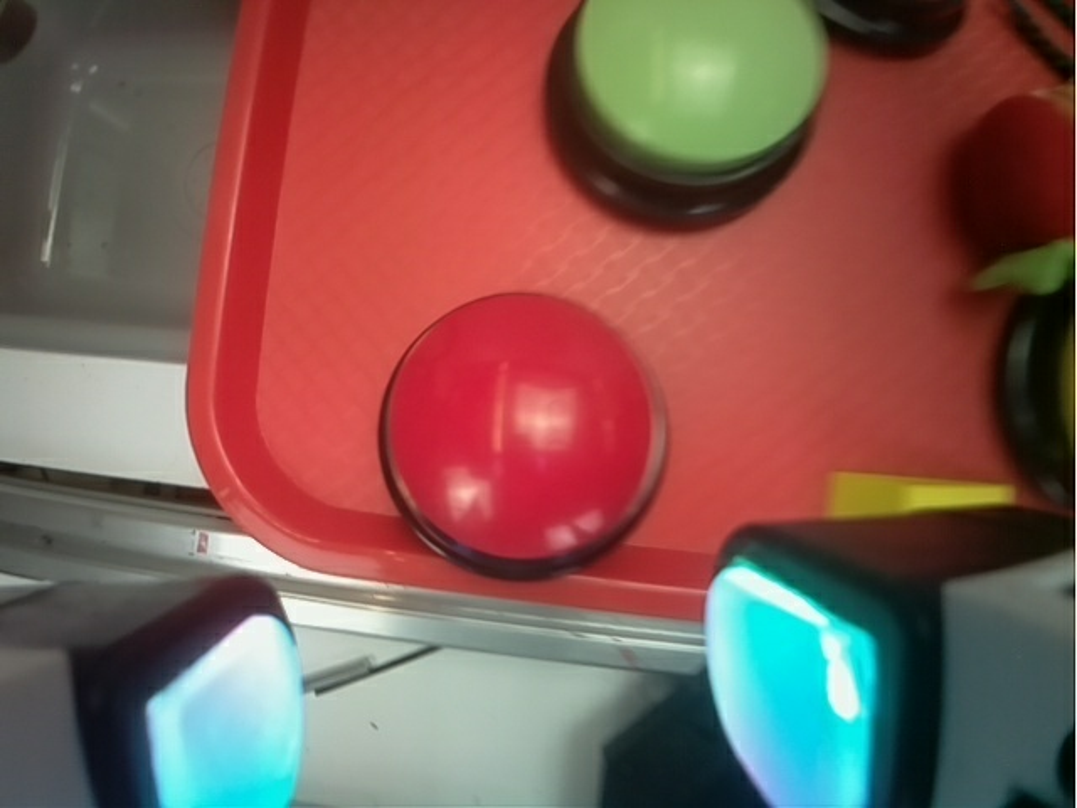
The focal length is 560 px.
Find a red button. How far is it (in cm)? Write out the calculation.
Location: (520, 430)
Edge pixels: (437, 320), (603, 552)
Span in the image = √((603 − 437)² + (552 − 320)²) = 285 px
Actual span ≈ 7.6 cm
Distance = focal length × actual span / span in the image = 560 × 7.6 / 285 = 14.9 cm
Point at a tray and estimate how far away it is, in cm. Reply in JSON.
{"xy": [337, 253], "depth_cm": 18.2}
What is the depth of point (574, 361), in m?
0.144
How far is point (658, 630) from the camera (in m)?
0.174
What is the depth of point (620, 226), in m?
0.179
